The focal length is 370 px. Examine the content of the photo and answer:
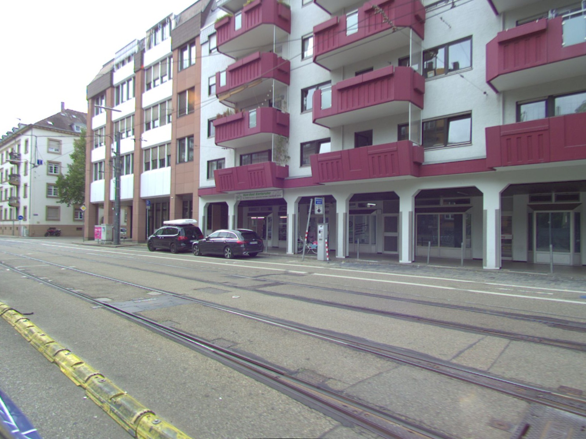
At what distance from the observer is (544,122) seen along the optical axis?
10859mm

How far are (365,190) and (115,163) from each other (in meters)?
22.5

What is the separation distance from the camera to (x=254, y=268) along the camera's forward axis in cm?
1369

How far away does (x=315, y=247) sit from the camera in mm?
19200

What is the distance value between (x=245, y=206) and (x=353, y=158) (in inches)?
474

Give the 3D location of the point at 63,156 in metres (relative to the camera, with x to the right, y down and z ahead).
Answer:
(-33.82, -9.07, 53.43)

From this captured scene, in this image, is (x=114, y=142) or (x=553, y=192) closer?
(x=553, y=192)

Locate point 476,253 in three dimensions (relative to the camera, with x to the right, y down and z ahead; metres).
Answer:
(8.52, 1.53, 17.04)

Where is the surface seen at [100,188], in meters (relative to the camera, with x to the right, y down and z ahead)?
(-19.01, -3.01, 35.91)

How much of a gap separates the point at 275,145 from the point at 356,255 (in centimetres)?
693

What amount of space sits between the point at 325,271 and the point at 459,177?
246 inches

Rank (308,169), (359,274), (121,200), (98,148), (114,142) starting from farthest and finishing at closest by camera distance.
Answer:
(98,148) → (114,142) → (121,200) → (308,169) → (359,274)

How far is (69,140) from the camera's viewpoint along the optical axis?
54044 millimetres

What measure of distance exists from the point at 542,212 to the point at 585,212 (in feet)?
4.57

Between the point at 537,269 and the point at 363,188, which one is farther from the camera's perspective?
the point at 363,188

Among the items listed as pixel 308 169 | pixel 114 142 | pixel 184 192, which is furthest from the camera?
pixel 114 142

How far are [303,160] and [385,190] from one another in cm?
565

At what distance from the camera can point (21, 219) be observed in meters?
48.6

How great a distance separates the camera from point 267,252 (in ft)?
67.6

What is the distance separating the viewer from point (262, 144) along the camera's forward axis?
2092 centimetres

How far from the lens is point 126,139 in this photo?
33076mm

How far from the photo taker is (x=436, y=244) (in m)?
18.0

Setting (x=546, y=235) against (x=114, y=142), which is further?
(x=114, y=142)
